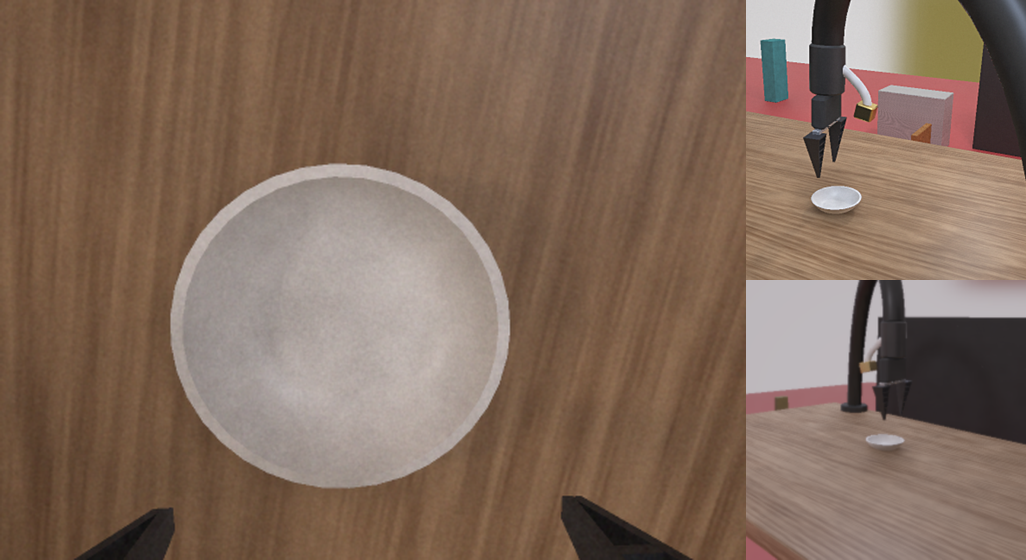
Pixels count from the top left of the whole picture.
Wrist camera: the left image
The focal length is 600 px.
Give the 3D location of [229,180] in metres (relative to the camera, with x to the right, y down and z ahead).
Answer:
(-0.039, -0.027, 0.163)

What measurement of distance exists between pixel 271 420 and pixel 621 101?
5.06 inches

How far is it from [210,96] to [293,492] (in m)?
0.117

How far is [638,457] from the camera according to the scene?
0.186 metres

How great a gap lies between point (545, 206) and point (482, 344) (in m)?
0.043

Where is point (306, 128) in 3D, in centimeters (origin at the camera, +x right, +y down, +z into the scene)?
(-1.8, -4.0, 16.0)

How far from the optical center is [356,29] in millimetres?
155

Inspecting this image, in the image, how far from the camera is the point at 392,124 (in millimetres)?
161

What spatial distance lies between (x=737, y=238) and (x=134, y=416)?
0.181 m

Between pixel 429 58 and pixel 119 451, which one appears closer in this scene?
pixel 429 58

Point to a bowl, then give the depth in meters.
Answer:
(340, 325), 0.169 meters

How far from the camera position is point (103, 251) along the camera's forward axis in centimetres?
16.6

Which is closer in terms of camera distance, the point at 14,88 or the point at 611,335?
the point at 14,88

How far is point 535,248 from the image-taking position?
0.170 metres

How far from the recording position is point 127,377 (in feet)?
0.571

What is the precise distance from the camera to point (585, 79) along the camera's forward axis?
0.525 ft

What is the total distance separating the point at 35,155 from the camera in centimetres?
15.9
